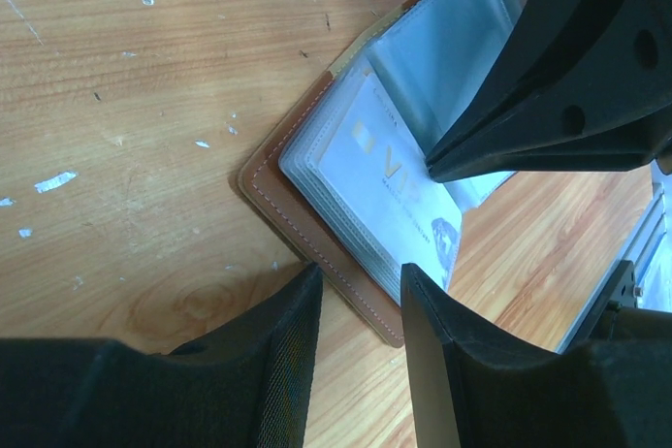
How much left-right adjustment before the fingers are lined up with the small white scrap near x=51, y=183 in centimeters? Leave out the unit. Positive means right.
-7.2
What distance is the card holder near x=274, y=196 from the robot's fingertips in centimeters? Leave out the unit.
4.0
